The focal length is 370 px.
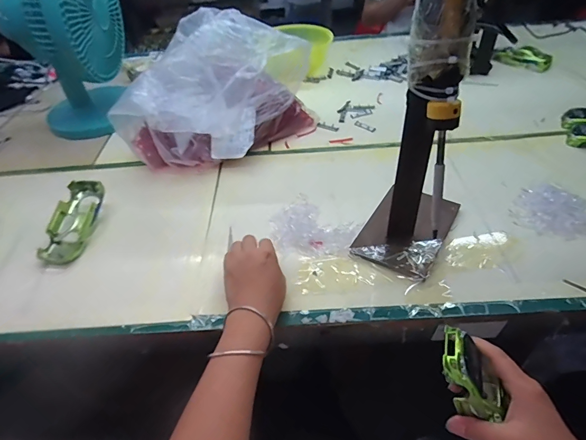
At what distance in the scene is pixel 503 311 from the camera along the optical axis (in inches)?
16.41

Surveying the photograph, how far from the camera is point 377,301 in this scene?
43.2 centimetres

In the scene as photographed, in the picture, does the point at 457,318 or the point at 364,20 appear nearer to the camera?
the point at 457,318

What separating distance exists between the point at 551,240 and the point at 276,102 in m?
0.46

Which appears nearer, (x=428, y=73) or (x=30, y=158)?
(x=428, y=73)

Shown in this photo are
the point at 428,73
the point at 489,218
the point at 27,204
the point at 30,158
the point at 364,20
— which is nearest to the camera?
the point at 428,73

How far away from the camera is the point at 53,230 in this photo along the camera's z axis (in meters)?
0.52

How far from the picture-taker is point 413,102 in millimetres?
332

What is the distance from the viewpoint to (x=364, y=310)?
42.1 centimetres

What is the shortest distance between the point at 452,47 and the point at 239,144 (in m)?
0.39

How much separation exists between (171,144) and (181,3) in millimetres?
1883

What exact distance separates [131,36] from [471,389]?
8.715 ft

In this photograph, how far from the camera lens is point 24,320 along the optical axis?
1.451ft

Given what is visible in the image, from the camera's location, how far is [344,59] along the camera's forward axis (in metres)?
0.88

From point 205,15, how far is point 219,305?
1.573 ft

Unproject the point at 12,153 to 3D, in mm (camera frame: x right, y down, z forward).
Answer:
(-544, -130, 719)

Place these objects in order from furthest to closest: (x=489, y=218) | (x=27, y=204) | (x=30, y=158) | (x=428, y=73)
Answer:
(x=30, y=158) → (x=27, y=204) → (x=489, y=218) → (x=428, y=73)

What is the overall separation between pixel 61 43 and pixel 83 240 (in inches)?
12.62

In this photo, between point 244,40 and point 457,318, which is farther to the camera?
point 244,40

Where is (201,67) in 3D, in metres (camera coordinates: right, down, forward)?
(-0.125, -0.206, 0.503)

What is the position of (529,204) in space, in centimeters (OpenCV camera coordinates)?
(32.7, -2.1, 51.1)

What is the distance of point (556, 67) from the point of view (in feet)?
2.84

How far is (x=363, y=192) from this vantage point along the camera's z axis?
55.8 centimetres
